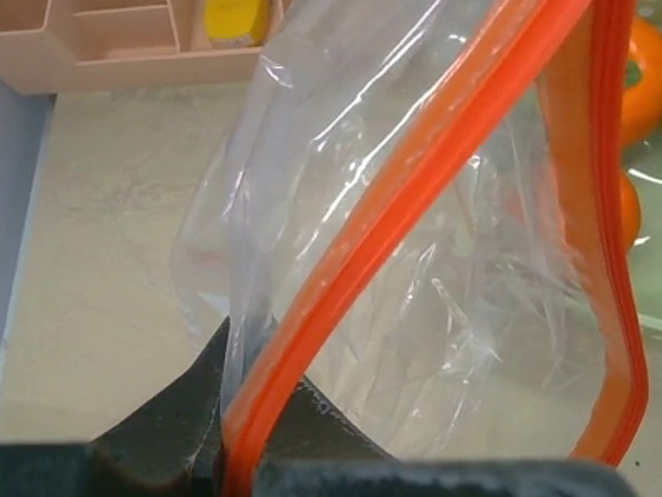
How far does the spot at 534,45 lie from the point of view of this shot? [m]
0.067 m.
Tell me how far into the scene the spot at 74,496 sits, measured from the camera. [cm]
3.2 cm.
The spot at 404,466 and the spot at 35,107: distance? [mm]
577 mm.
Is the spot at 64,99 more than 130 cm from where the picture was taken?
No.
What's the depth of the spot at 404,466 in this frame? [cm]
3.4 cm.
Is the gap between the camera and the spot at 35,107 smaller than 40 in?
Yes.
